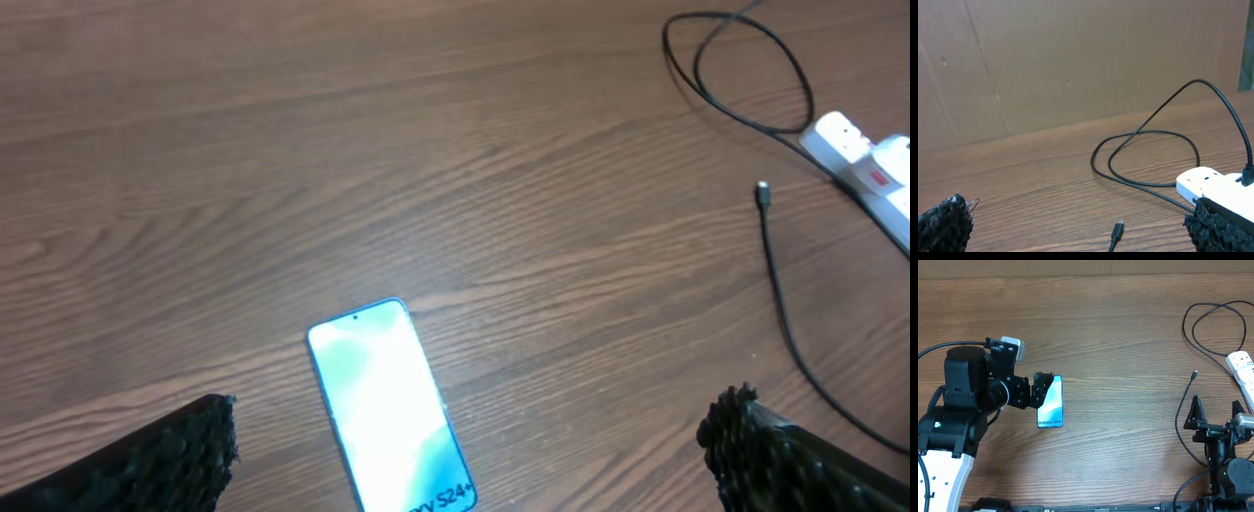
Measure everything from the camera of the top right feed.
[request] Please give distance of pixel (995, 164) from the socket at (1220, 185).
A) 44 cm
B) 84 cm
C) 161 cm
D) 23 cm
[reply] A)
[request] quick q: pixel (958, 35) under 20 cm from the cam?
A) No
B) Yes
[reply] A)
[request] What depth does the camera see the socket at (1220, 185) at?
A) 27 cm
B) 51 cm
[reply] A)
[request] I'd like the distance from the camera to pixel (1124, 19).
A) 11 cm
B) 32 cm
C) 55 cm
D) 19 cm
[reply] C)
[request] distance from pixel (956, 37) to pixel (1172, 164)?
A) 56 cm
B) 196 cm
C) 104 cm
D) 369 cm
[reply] A)
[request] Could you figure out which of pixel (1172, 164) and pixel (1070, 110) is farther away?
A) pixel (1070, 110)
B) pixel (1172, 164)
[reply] A)
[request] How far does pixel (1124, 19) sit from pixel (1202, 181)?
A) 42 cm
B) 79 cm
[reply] A)
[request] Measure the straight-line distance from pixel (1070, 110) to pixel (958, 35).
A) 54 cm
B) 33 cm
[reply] B)
